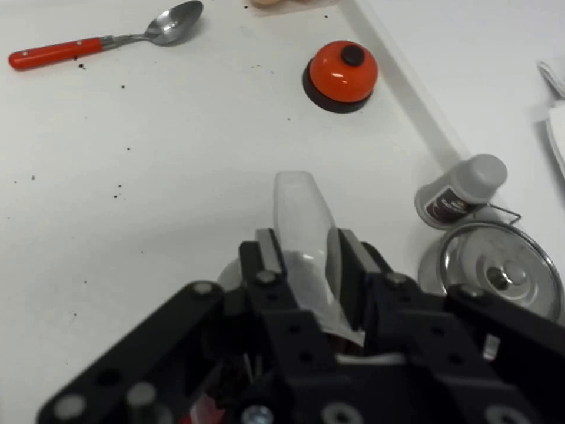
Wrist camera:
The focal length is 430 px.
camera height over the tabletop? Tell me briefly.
It's 34.7cm up.
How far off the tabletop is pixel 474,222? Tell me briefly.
Its height is 3.9cm.
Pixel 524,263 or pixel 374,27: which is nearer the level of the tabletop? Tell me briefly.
It's pixel 374,27.
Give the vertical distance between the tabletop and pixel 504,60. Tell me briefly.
It's 0.0cm up.
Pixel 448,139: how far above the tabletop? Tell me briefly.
Its height is 1.6cm.
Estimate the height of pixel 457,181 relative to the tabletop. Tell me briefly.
Its height is 5.7cm.
